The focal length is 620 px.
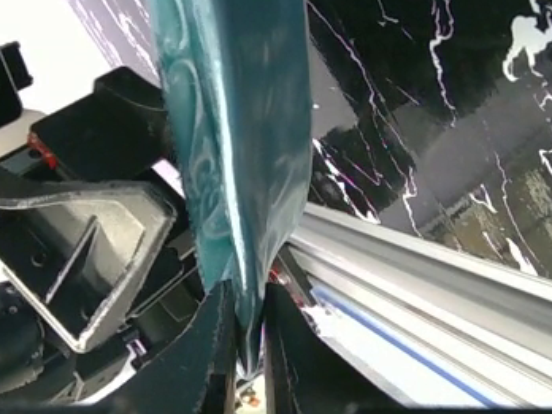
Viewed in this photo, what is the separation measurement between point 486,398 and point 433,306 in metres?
0.06

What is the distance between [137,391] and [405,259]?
222mm

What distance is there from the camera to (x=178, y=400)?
7.6 centimetres

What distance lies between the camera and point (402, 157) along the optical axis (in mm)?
226

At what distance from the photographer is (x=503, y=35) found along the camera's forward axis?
0.14 meters

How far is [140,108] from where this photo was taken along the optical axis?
0.944 ft

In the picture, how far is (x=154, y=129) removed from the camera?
28.8cm

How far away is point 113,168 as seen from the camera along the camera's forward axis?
273mm

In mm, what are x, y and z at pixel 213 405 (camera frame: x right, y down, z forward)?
(-8, 26, 81)

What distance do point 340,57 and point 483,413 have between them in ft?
0.64

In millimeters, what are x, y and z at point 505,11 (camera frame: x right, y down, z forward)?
(50, -43, 137)

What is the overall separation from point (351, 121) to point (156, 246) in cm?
9.3

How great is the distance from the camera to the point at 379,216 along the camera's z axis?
0.28 m

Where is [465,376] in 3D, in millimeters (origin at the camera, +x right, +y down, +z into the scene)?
(96, 86, 316)

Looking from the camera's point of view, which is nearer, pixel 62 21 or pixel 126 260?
pixel 126 260

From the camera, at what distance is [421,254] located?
0.884 ft

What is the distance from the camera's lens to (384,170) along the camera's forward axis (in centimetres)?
24.7

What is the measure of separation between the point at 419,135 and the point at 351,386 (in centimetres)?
13.7

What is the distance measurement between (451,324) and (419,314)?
0.122ft

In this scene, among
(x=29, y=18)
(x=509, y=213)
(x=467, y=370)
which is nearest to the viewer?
(x=509, y=213)

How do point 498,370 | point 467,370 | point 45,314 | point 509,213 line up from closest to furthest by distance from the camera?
1. point 509,213
2. point 45,314
3. point 498,370
4. point 467,370

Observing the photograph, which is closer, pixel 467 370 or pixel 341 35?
pixel 341 35

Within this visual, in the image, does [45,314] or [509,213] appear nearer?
[509,213]
